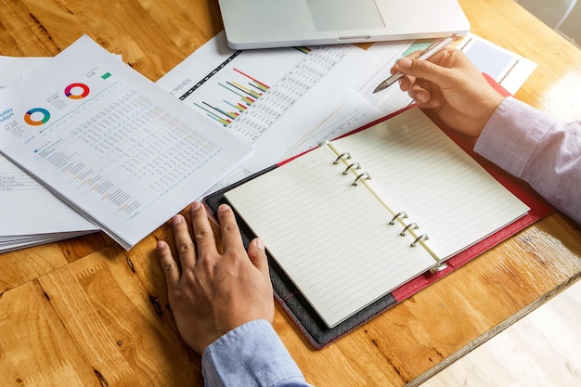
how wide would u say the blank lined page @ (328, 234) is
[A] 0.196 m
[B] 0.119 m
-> [B]
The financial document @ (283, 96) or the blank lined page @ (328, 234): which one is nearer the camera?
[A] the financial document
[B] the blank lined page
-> [B]
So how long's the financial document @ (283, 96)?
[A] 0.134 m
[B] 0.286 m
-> [B]
